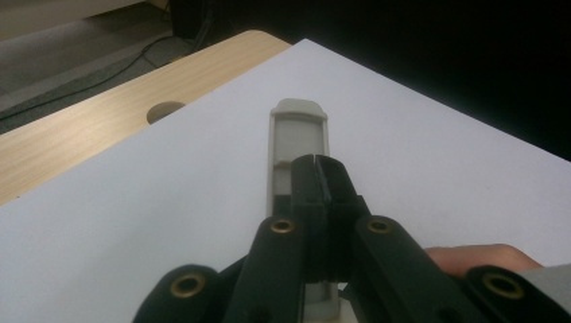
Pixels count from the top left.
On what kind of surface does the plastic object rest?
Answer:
A plain white sheet on a table
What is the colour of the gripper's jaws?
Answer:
The gripper's jaws are black.
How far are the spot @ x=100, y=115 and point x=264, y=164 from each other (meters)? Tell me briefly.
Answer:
It comes to 0.204 m.
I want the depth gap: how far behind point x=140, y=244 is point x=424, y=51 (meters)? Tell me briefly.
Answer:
Something like 0.330 m.
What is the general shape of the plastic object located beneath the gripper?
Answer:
Long and narrow
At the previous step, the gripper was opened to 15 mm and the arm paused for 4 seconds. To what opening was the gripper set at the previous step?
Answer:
15 mm
